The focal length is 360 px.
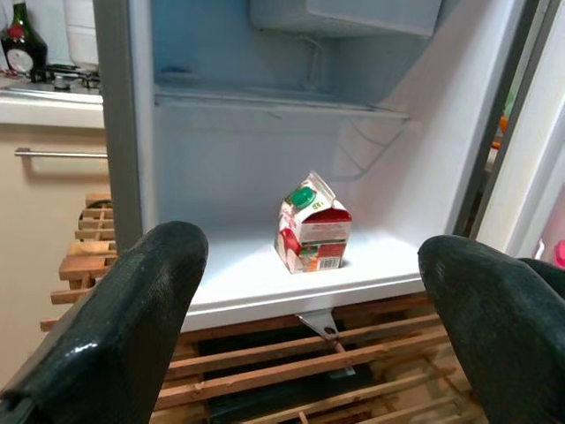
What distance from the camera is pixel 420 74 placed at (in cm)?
48.0

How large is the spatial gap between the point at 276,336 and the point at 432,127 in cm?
33.4

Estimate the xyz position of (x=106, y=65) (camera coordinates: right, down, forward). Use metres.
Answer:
(-0.128, -0.106, 0.258)

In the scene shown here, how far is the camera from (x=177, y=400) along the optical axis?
318 millimetres

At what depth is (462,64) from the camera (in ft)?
1.386

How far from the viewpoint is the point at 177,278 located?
80 millimetres

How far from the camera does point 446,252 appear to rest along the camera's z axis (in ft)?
0.299

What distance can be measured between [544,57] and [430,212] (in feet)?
0.690

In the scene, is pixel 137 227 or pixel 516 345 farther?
pixel 137 227

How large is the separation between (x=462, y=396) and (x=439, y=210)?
0.367 m

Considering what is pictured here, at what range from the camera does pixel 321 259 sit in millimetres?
441

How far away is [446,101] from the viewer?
1.465 feet

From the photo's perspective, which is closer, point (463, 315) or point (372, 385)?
point (463, 315)

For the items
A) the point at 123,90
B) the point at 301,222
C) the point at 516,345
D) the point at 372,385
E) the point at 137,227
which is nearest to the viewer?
the point at 516,345

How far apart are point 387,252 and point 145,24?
0.409 m

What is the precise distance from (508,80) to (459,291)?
40.6cm

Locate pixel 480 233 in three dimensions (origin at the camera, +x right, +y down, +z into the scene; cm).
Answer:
(23.4, 2.6, 41.8)

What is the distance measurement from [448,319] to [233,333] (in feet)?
1.134

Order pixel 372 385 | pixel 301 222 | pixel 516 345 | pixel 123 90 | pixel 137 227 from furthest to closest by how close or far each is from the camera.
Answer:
pixel 372 385, pixel 301 222, pixel 137 227, pixel 123 90, pixel 516 345

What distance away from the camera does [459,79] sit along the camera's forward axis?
427 mm

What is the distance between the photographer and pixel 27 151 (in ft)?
2.051

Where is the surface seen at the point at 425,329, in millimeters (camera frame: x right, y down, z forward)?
(182, 149, 449)

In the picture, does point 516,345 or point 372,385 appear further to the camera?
point 372,385
